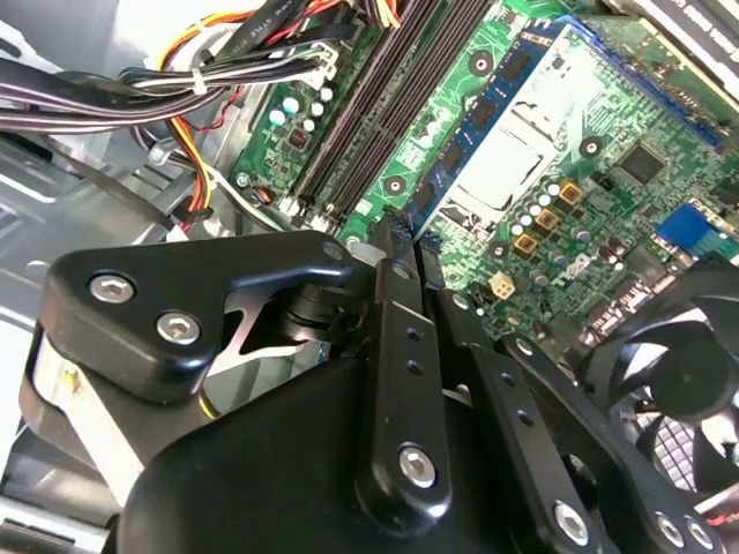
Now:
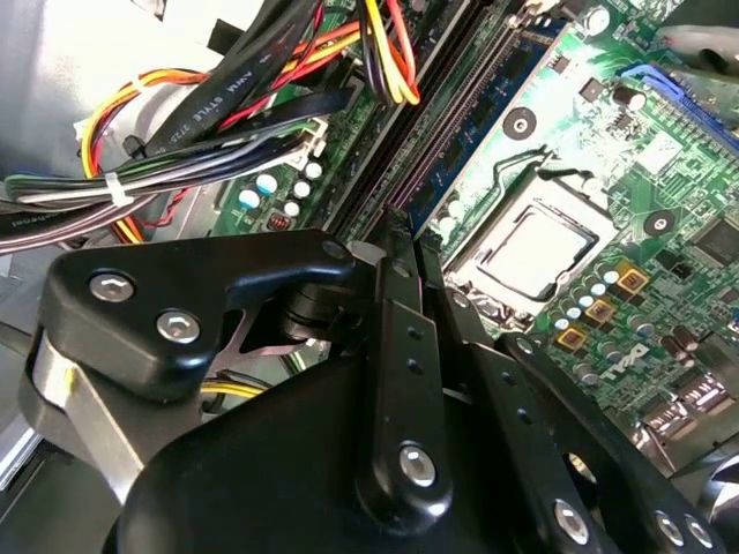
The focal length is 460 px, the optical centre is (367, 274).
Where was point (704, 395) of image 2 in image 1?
[634, 297]
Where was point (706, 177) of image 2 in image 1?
[624, 109]
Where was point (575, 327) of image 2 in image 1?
[528, 234]
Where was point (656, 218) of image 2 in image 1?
[588, 143]
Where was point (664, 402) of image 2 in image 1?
[603, 306]
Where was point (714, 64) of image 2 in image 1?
[605, 8]
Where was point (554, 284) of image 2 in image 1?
[510, 196]
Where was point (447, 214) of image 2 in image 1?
[426, 133]
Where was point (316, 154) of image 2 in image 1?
[329, 78]
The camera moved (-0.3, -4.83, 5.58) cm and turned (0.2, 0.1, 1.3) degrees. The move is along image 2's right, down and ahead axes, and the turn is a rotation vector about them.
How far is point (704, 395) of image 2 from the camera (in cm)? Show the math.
In image 1: (634, 297)
Lens distortion: small
Corrected for the turn = (634, 297) rotated by (-0.2, -0.1, -1.3) degrees = (633, 293)
Shift in y = 293 - 395 = -102 px
Pixels from centre = 293 - 274 = 19 px
Depth = (focal length × move down - pixels from centre × move ahead) / shift = (460 × (-4.83) - 19 × 5.58) / (-102) = (-2221.8 - 106.02) / (-102) = -2327.82 / (-102) = 22.8 cm
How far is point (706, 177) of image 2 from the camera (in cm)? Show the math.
In image 1: (624, 109)
Lens distortion: small
Corrected for the turn = (624, 109) rotated by (-0.2, -0.1, -1.3) degrees = (619, 105)
Shift in x = 619 - 706 = -87 px
Pixels from centre = 619 - 367 = 252 px
Depth = (focal length × move right - pixels from centre × move ahead) / shift = (460 × (-0.3) - 252 × 5.58) / (-87) = (-138 - 1406.16) / (-87) = -1544.16 / (-87) = 17.7 cm
